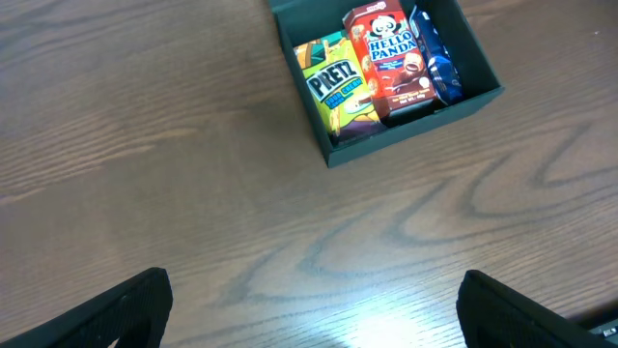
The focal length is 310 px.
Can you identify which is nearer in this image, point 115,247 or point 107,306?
point 107,306

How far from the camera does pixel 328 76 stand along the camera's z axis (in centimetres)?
38.4

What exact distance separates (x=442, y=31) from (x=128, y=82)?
0.42 meters

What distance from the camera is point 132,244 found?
0.40m

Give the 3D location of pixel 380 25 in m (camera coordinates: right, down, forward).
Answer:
(0.084, -0.182, 0.382)

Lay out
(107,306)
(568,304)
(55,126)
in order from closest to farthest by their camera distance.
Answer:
(107,306), (568,304), (55,126)

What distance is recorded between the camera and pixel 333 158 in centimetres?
35.7

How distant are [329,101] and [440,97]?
0.437ft

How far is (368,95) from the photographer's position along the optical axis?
0.38 metres

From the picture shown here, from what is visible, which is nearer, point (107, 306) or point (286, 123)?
point (107, 306)

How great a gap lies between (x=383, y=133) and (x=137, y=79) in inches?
13.80

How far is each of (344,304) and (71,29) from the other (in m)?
0.55

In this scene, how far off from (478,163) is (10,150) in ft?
2.06

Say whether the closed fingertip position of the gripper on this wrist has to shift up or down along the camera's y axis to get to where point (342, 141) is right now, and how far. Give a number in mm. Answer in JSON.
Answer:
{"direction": "up", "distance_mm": 73}

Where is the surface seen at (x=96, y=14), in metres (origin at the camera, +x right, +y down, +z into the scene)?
(-0.320, -0.236, 0.460)

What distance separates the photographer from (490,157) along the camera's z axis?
0.40 metres

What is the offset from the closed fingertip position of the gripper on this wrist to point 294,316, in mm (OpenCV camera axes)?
(-19, 136, 279)

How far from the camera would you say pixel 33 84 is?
445 millimetres

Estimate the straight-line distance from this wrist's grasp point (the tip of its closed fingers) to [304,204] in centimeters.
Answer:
30.2

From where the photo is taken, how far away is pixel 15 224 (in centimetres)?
41.0

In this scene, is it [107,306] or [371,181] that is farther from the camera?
[371,181]

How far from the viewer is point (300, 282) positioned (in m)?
0.38

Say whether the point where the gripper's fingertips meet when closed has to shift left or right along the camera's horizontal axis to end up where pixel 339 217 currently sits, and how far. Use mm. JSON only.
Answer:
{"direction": "right", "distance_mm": 35}

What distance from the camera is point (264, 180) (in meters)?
0.41

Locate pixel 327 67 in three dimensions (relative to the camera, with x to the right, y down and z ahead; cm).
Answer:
(2.0, -13.3, 38.8)

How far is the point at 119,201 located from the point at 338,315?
0.32 m

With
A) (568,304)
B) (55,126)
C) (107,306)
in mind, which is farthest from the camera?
(55,126)
